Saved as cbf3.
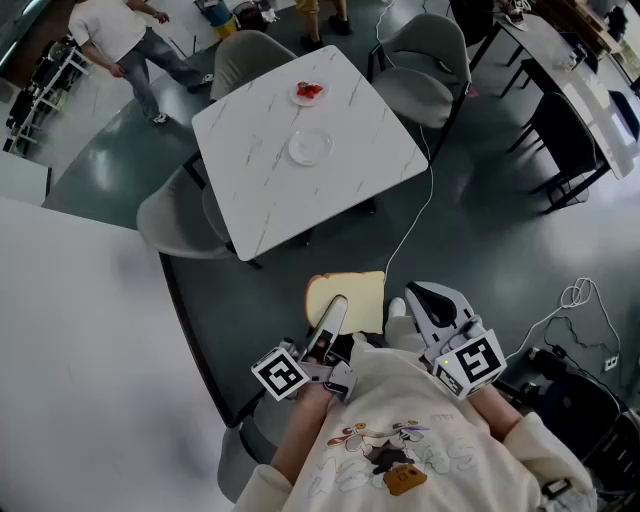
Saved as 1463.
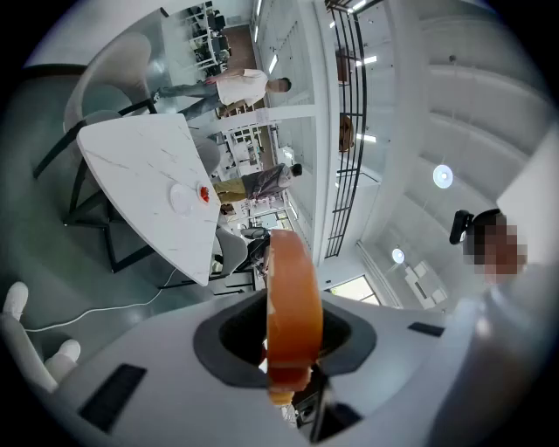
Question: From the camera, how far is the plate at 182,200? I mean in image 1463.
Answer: 49 centimetres.

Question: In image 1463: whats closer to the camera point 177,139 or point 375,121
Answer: Point 177,139.

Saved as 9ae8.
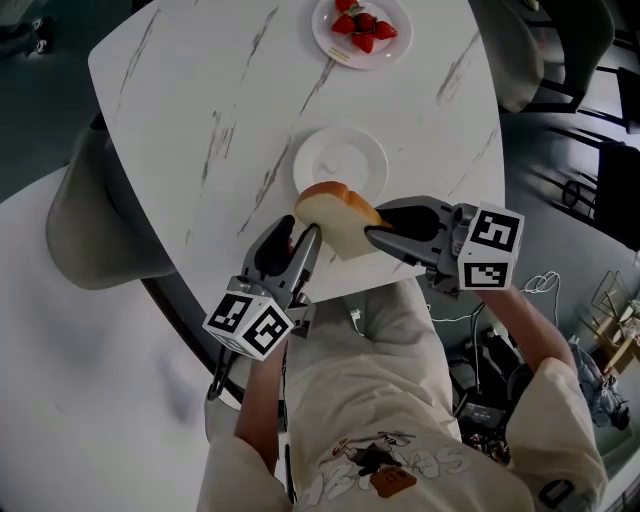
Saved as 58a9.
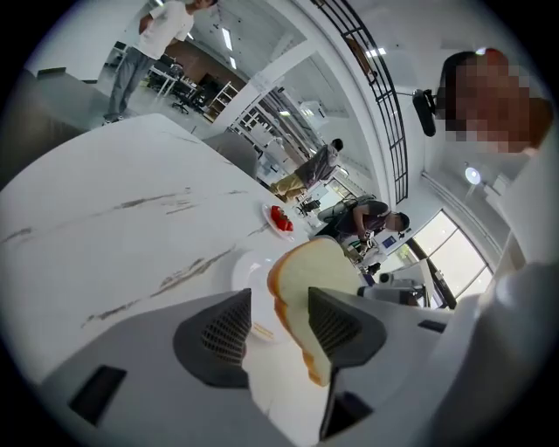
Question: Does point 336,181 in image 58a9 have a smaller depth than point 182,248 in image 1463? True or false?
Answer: False.

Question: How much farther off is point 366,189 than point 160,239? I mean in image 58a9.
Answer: 359 centimetres.

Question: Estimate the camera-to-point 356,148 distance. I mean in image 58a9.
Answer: 264 centimetres.

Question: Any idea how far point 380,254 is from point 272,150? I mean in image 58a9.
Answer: 377 centimetres.

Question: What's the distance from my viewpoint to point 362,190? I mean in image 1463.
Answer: 342 centimetres.

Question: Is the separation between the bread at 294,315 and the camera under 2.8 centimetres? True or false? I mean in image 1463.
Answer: False.

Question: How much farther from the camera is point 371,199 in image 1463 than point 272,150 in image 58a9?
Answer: 165 centimetres.

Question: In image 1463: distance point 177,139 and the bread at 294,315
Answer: 82 centimetres.

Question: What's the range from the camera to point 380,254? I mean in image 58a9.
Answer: 312 centimetres.

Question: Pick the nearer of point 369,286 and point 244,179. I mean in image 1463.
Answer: Point 244,179.

